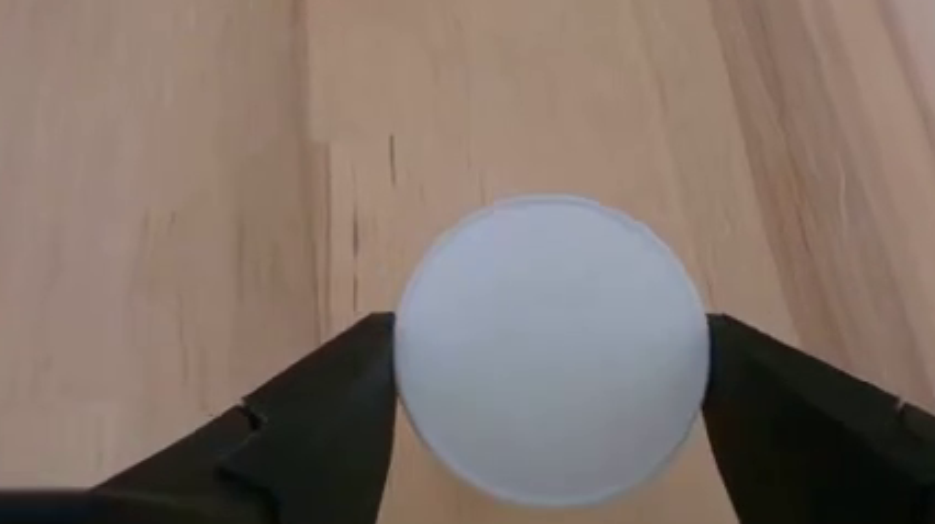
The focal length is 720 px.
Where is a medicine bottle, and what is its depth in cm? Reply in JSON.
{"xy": [549, 347], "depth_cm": 10.1}
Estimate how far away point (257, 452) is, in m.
0.065
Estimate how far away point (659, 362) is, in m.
0.100
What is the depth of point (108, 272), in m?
0.172
